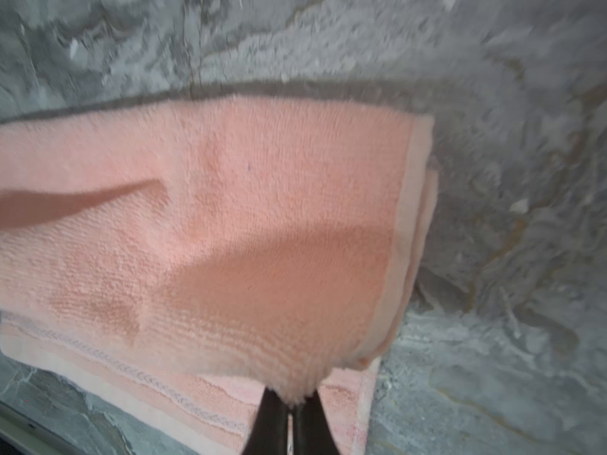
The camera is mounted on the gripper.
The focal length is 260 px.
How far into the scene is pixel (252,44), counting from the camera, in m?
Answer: Approximately 0.135 m.
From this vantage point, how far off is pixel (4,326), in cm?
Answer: Approximately 22.1 cm.
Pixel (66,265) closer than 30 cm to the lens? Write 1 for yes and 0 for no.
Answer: 1
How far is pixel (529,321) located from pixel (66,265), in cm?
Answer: Approximately 23.2 cm.
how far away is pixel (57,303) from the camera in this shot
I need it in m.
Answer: Approximately 0.131 m.
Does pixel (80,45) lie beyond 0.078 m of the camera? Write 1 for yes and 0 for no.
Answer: 1
